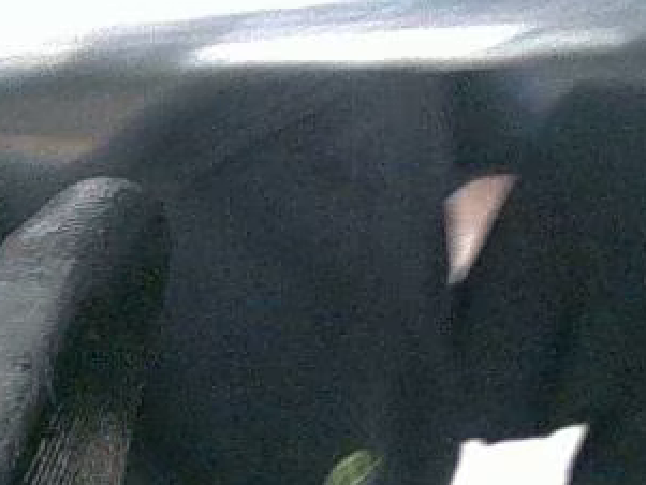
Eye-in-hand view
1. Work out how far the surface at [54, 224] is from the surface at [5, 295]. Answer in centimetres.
1.3 cm
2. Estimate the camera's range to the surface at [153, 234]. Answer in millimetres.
92 mm
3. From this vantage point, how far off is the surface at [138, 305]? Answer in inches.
3.5 in
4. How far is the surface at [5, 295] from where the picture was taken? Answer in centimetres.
6.9 cm
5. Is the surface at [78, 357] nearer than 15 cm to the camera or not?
Yep
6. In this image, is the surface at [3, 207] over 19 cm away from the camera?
Nope
